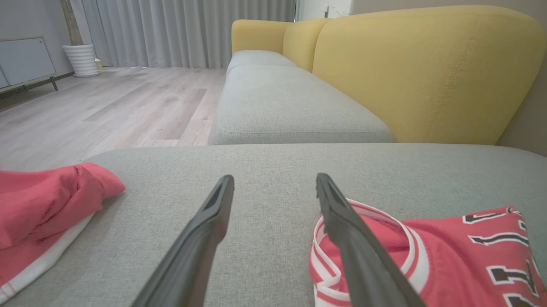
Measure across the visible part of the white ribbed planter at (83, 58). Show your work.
Physical size: about 30.7 cm
Edge pixels: (70, 64), (95, 54)
Size in the image = sqrt((95 - 70)^2 + (64 - 54)^2) = 27 px
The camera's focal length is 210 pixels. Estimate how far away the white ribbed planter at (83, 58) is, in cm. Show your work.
Depth = focal length * physical size / size in the image = 210 * 30.7 / 27 = 238.8 cm
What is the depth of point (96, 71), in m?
2.619
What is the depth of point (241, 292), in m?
0.177
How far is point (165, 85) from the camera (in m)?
2.303
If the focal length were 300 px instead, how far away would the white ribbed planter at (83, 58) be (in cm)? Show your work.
Depth = focal length * physical size / size in the image = 300 * 30.7 / 27 = 341.1 cm
